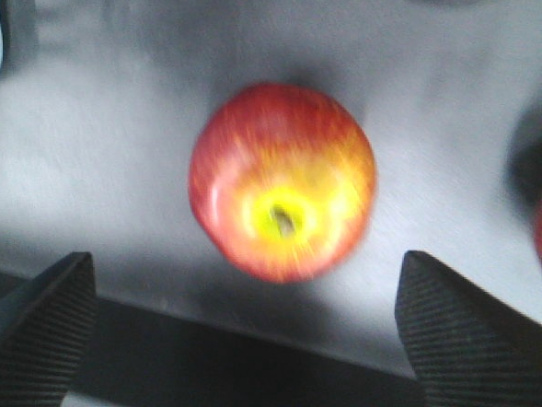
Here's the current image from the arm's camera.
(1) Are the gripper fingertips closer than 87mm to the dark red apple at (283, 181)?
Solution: Yep
